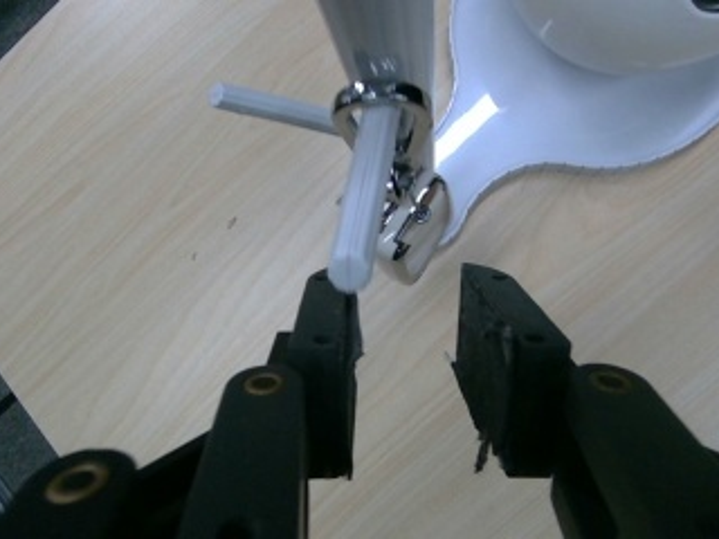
Input: Figure out whether the spot at pixel [495, 486] or the dangling metal clip located at [410, 232] is nearer the camera.
Output: The dangling metal clip located at [410, 232]
Input: What's the as-the-crow-flies distance from the spot at pixel [79, 270] to the spot at pixel [571, 68]? No need to be exact. Write numbers in words.
Output: Thirteen inches
Input: The spot at pixel [392, 367]: more than 30 inches from the lens or not? True or false?
Output: False
Input: The spot at pixel [571, 68] vs the spot at pixel [144, 196]: is the first one farther from the camera? True or false?
Output: False
Input: What is the Euclidean distance between the spot at pixel [443, 259] and the dangling metal clip located at [410, 232]? No need to be exact. Write numbers in words.
Output: Five inches
Input: Depth estimate for the spot at pixel [32, 409], please. No need to be exact. Write numbers in words.
Output: Thirteen inches
